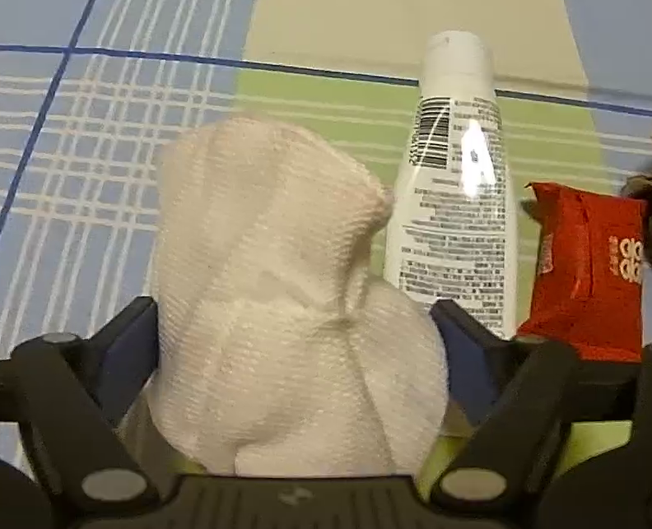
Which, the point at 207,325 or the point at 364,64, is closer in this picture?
the point at 207,325

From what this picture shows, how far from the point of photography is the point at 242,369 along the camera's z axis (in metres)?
0.125

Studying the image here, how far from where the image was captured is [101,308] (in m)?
0.180

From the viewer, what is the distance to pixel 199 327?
129mm

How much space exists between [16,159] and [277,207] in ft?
0.421

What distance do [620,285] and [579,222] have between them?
0.024 metres

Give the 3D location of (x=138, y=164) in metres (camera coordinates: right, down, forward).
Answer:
(-0.065, -0.034, 0.204)

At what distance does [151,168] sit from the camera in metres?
0.204

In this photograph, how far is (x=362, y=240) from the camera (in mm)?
125

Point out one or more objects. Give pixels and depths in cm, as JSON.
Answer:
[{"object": "sock", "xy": [287, 286], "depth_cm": 12.4}]

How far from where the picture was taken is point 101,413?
0.079m

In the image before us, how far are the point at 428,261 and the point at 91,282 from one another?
105mm

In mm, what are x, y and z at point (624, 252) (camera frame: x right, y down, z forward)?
(94, -1, 178)

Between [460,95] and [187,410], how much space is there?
13.7 cm

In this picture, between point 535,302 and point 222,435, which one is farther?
point 535,302

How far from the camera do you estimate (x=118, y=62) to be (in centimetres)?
22.3

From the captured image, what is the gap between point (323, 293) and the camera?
12.4cm

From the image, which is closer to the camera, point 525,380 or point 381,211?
point 525,380
